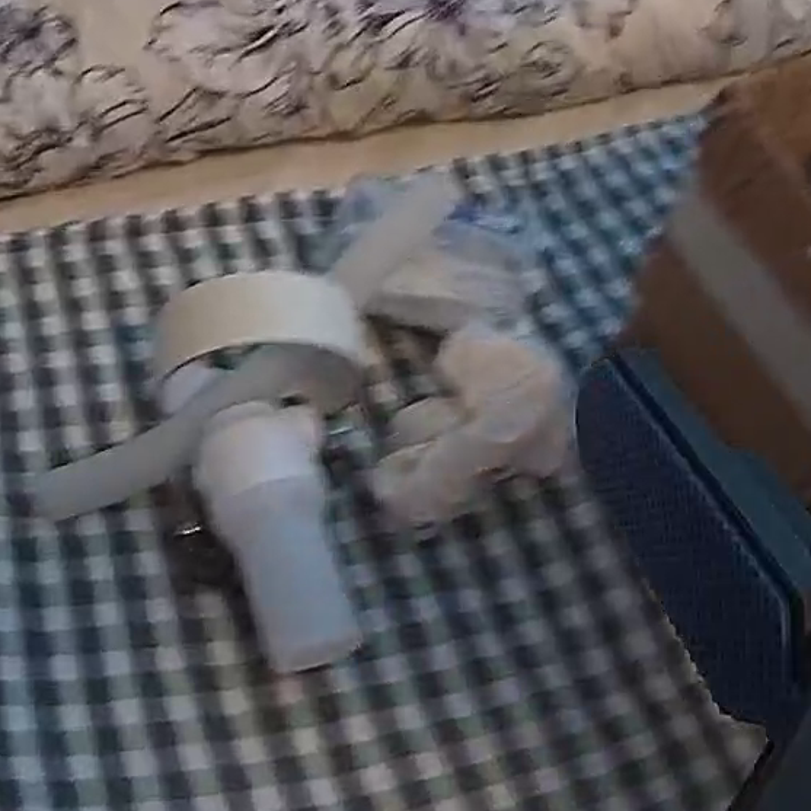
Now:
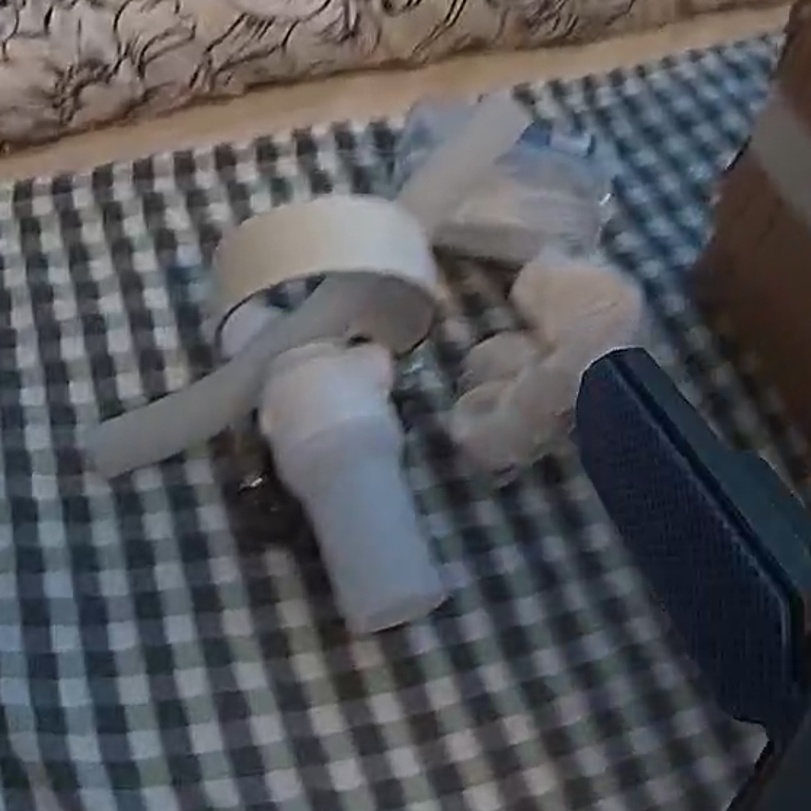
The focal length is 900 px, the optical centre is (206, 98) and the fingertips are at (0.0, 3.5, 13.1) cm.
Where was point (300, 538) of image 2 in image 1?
[231, 584]
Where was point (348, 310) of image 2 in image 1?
[282, 375]
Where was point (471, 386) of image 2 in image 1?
[395, 447]
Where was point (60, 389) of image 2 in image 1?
[12, 437]
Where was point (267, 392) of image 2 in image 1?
[203, 448]
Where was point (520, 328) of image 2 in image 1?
[444, 395]
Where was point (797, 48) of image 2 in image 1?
[712, 144]
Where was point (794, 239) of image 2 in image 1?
[706, 320]
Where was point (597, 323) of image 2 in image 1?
[515, 395]
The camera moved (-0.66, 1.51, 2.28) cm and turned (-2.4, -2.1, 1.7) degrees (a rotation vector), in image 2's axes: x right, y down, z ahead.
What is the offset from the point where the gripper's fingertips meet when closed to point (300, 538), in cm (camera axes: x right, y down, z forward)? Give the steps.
Same point in image 1: (231, 584)
Lens distortion: too large to triangulate
Depth by eye: about 27.7 cm
Right of the camera: about 3.2 cm
Down from the camera: about 14.9 cm
From the fingertips = (right, down, depth) - fingertips = (3.2, 14.9, 27.7) - (0.0, 3.5, 13.1) = (3.2, 11.4, 14.6) cm
Between the fingers? no
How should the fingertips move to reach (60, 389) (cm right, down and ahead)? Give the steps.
Same point in image 1: (12, 437)
Lens distortion: too large to triangulate
Depth by eye: about 32.8 cm
Right of the camera: about -5.6 cm
Down from the camera: about 11.1 cm
From the fingertips = (right, down, depth) - fingertips = (-5.6, 11.1, 32.8) - (0.0, 3.5, 13.1) = (-5.6, 7.6, 19.7) cm
Between the fingers? no
